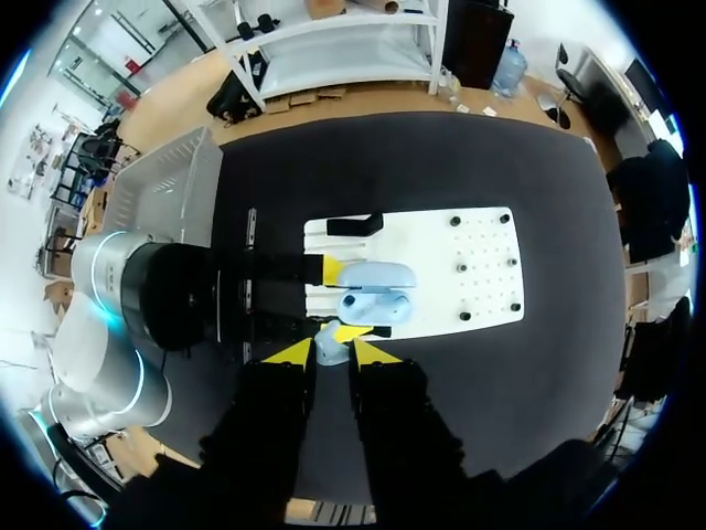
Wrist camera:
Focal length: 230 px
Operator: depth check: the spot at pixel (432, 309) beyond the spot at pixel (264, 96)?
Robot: No.
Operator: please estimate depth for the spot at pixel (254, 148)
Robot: 359 millimeters.
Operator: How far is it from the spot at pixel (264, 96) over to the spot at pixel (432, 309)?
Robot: 1557 millimeters.
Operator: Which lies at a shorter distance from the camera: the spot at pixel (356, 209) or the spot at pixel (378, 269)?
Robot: The spot at pixel (378, 269).
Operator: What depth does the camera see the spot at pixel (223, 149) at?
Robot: 373 millimeters.
